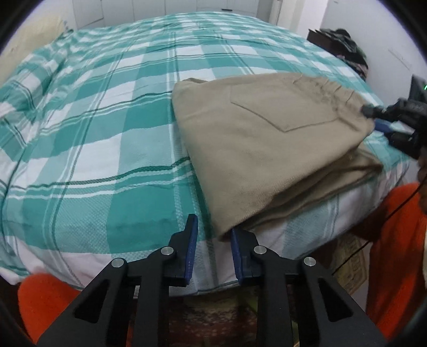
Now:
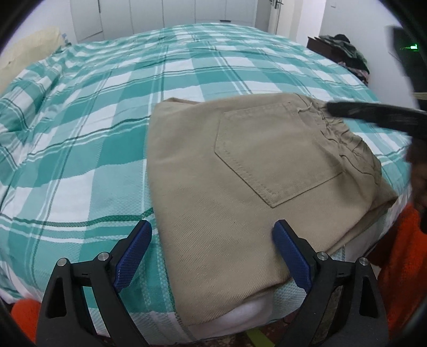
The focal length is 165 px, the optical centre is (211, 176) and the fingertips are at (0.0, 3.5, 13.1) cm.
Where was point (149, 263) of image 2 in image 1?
[184, 198]
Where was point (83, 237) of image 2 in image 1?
[113, 188]
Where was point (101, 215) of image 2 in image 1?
[133, 167]
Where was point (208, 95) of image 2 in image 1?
[219, 76]
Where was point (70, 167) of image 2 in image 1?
[93, 133]
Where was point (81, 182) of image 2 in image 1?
[107, 144]
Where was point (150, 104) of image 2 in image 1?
[168, 82]
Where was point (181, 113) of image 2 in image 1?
[201, 86]
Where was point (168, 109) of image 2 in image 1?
[189, 84]
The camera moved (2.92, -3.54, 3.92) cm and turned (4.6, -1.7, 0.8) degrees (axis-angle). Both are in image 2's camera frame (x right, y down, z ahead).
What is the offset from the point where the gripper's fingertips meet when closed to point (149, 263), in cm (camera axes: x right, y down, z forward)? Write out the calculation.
Same point in image 1: (184, 198)
Lens distortion: too large to triangulate
Depth by eye ≈ 11.3 cm
Right of the camera ≈ -5.0 cm
Down from the camera ≈ 6.9 cm
From the fingertips = (right, down, depth) - fingertips = (-5.0, 6.9, 11.3) - (0.0, 3.5, 13.1) = (-5.0, 3.4, -1.8) cm
Would closing now pinch that exact spot? no
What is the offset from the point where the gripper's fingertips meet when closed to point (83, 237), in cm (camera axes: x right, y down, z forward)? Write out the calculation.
Same point in image 1: (113, 188)
Lens distortion: too large to triangulate
Depth by eye ≈ 12.5 cm
Right of the camera ≈ -13.4 cm
Down from the camera ≈ 6.3 cm
From the fingertips = (right, down, depth) - fingertips = (-13.4, 6.3, 12.5) - (0.0, 3.5, 13.1) = (-13.4, 2.8, -0.6) cm
Would closing now pinch that exact spot? no
